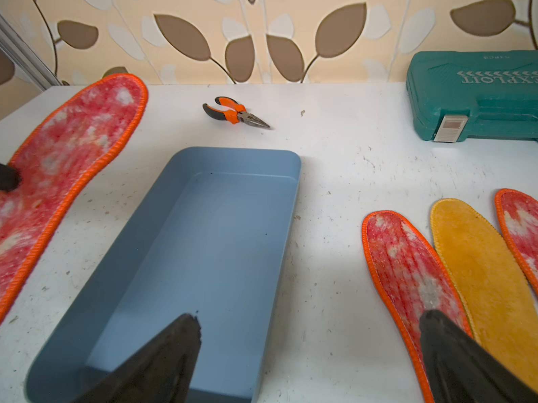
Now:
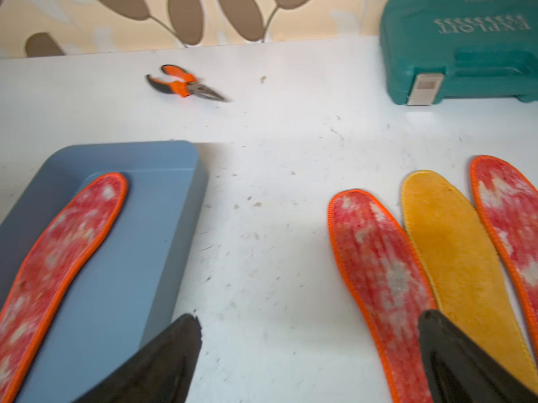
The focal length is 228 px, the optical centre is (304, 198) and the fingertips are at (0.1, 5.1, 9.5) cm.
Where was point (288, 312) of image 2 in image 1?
[325, 316]
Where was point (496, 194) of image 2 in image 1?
[521, 224]
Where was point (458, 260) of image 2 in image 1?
[488, 280]
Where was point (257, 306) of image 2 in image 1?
[296, 307]
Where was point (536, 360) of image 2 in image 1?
out of view
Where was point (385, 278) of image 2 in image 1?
[418, 292]
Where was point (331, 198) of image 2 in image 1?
[364, 217]
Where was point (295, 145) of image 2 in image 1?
[331, 169]
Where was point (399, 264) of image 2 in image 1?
[431, 280]
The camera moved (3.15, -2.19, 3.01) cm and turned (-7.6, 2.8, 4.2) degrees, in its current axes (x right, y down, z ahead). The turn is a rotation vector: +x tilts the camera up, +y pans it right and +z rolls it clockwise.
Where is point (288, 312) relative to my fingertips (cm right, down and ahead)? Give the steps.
Match in image 1: (325, 316)
Lens distortion: small
With the camera's turn undone = (325, 316) rotated by (7.6, -2.8, -4.2) degrees = (320, 278)
Parallax in y = 278 − 312 = -34 px
Pixels from centre = 278 − 198 = 80 px
Depth = (focal length × move down − pixels from centre × move ahead) ÷ parallax = (228 × (-2.19) − 80 × 3.01) ÷ (-34) = (-499.32 − 240.8) ÷ (-34) = -740.12 ÷ (-34) = 21.8 cm
Right of the camera ≈ -1.6 cm
Down from the camera ≈ 10.2 cm
Offset = (right, down, depth) − fingertips = (-1.6, 10.2, 21.8) − (0.1, 5.1, 9.5) = (-1.7, 5.1, 12.3) cm
Would the fingertips close on that exact spot? no
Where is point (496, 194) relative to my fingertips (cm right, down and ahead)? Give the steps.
Match in image 1: (521, 224)
Lens distortion: small, but non-square pixels can throw off triangulation
Estimated depth ≈ 24.6 cm
Right of the camera = (x − centre x) × depth ÷ focal length = (496 − 304) × 24.6 ÷ 228 = 20.7 cm
Down from the camera = (y − centre y) × depth ÷ focal length = (194 − 198) × 24.6 ÷ 228 = -0.4 cm
Offset = (right, down, depth) − fingertips = (20.7, -0.4, 24.6) − (0.1, 5.1, 9.5) = (20.6, -5.5, 15.1) cm
Would the fingertips close on that exact spot? no
